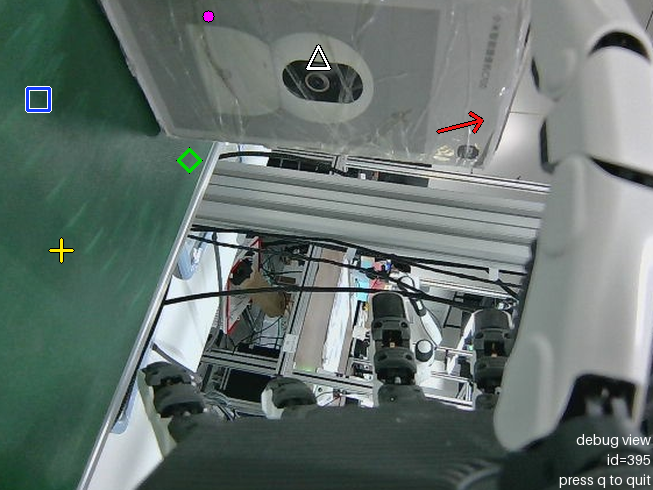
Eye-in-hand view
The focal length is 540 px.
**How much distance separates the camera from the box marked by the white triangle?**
19 centimetres

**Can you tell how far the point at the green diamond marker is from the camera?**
31 centimetres

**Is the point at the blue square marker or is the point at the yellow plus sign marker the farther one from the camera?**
the point at the yellow plus sign marker

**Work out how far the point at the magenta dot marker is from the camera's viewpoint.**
18 centimetres

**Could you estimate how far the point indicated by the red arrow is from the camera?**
20 centimetres

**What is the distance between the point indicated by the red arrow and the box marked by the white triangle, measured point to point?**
6 centimetres

